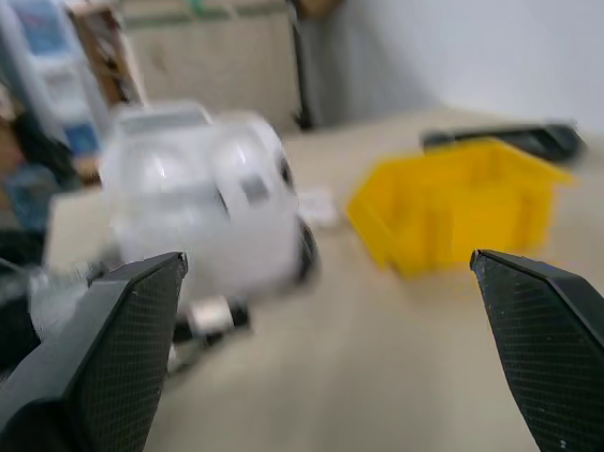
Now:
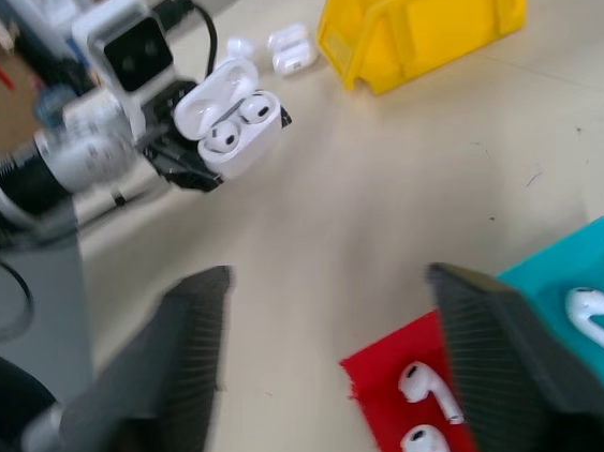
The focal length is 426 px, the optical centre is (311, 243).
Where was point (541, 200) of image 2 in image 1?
hidden
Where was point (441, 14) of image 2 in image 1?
[477, 223]
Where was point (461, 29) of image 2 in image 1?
[490, 240]
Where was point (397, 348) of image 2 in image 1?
out of view
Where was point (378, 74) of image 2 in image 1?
[409, 259]
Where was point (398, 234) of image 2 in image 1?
[428, 441]
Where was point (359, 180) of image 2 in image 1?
[382, 364]
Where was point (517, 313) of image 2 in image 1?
on the gripper
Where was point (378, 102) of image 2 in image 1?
[401, 283]
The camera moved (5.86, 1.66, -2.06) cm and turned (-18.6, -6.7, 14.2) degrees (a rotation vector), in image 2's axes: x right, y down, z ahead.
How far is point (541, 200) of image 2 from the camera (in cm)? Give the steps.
Same point in image 1: hidden, so can't triangulate
Depth ~ 25.8 cm
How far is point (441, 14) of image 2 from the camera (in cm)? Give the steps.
Same point in image 1: (477, 223)
Lens distortion: small
With the camera's turn undone = (477, 223) rotated by (18.6, 6.7, -14.2) degrees = (526, 18)
Disparity in x = 526 - 441 = 85 px
Pixels from centre = 526 - 311 = 215 px
Depth = (focal length * move right - pixels from centre * move ahead) / disparity = (426 * 5.86 - 215 * (-2.06)) / 85 = (2496.36 - (-442.9)) / 85 = 2939.26 / 85 = 34.6 cm
